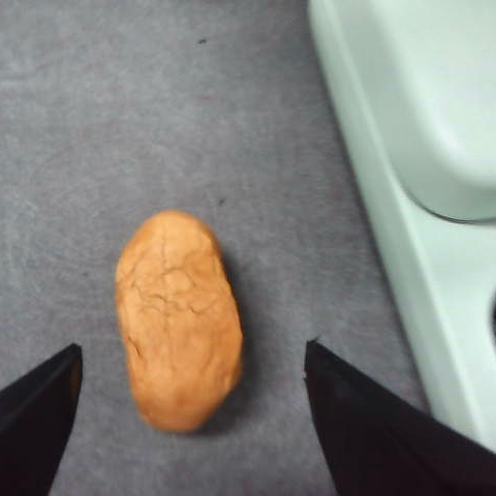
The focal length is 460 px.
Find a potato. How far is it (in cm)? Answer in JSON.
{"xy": [179, 322], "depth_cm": 18.3}
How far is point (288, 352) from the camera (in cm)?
22.5
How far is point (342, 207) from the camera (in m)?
0.255
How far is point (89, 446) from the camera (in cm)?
20.5
